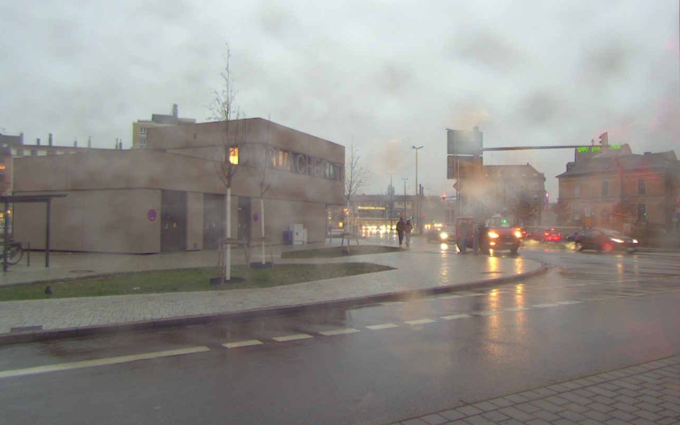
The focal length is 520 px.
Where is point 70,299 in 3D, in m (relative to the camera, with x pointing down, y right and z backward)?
(1.55, -4.97, -9.52)

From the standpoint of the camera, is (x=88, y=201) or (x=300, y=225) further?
(x=300, y=225)

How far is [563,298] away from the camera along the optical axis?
9500mm

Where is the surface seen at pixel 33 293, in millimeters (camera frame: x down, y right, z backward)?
(1653, -6570, -11041)

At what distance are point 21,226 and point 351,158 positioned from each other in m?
17.1

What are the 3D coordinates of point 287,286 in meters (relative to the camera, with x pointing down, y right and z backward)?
(1.52, -1.13, -11.16)

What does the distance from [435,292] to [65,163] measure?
2131 centimetres

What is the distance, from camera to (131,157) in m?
23.1

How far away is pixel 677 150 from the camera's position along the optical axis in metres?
73.4

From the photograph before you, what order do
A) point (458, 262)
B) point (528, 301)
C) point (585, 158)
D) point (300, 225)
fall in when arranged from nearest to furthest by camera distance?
point (528, 301), point (458, 262), point (300, 225), point (585, 158)

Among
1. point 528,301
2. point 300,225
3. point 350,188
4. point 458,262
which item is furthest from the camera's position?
point 300,225

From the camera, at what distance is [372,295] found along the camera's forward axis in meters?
10.1

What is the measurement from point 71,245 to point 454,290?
20.7 m

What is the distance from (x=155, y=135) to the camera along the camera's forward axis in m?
34.4

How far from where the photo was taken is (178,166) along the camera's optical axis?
81.7 feet

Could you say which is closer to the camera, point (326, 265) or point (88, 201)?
point (326, 265)

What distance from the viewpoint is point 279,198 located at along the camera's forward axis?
33631mm

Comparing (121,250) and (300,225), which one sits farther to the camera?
(300,225)

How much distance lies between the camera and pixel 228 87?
13.4 m

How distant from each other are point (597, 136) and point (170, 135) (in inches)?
1023

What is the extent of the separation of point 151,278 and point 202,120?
19.6 m

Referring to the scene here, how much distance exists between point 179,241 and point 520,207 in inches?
2400

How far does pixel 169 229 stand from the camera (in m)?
24.8
